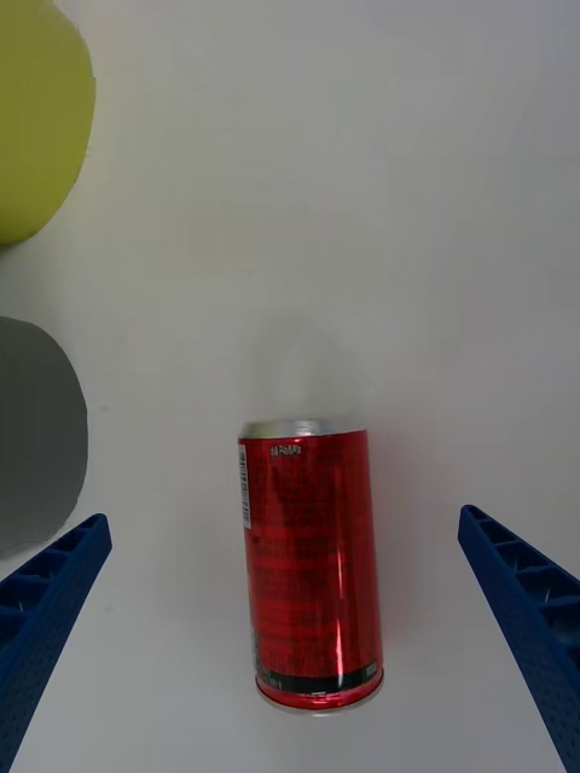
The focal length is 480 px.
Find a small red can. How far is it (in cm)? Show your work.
Pixel: (311, 563)
Endpoints: (302, 427), (321, 709)
Apparent span = √((321 - 302)² + (709 - 427)²) = 283 px
Real span ≈ 9.8 cm
Depth = focal length · real span / apparent span = 480 · 9.8 / 283 = 16.6 cm
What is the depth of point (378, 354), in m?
0.204
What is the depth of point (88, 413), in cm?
28.6
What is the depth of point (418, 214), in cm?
19.6
